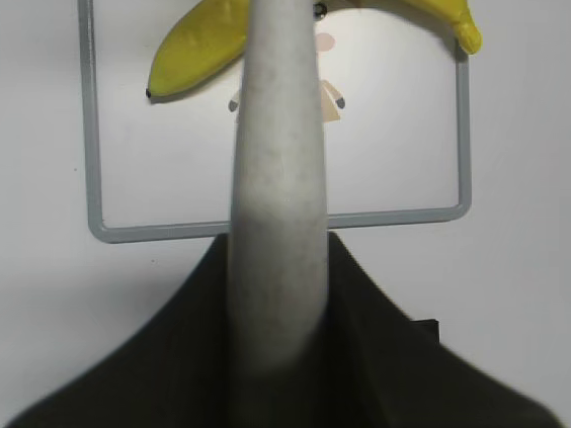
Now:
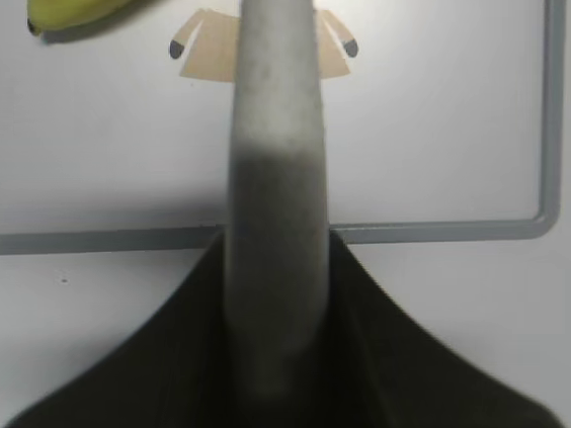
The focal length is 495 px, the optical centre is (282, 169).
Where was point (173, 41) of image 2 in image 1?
[231, 101]
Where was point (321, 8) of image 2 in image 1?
[322, 79]
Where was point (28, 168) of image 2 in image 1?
[136, 183]
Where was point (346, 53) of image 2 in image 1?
[338, 106]
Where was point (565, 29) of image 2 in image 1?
[469, 91]
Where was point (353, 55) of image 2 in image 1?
[342, 107]
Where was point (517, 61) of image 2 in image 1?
[442, 110]
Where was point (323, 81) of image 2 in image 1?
[325, 124]
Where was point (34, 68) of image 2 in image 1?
[143, 118]
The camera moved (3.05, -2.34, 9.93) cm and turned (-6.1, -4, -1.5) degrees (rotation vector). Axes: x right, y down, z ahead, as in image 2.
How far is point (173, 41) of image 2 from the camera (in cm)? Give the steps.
Match in image 1: (231, 101)
Lens distortion: small
Without the rotation = (231, 101) rotated by (6.1, 4, 1.5) degrees = (268, 46)
Disparity in x = 268 - 173 = 95 px
Pixels from centre = 268 - 282 = -14 px
Depth = (focal length * move right - pixels from centre * move ahead) / disparity = (495 * 3.05 - (-14) * 9.93) / 95 = (1509.75 - (-139.02)) / 95 = 1648.77 / 95 = 17.4 cm
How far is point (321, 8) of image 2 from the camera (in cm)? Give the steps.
Match in image 1: (322, 79)
Lens distortion: small
Without the rotation = (322, 79) rotated by (6.1, 4, 1.5) degrees = (362, 24)
Disparity in x = 362 - 321 = 41 px
Pixels from centre = 362 - 282 = 80 px
Depth = (focal length * move right - pixels from centre * move ahead) / disparity = (495 * 3.05 - 80 * 9.93) / 41 = (1509.75 - 794.4) / 41 = 715.35 / 41 = 17.4 cm
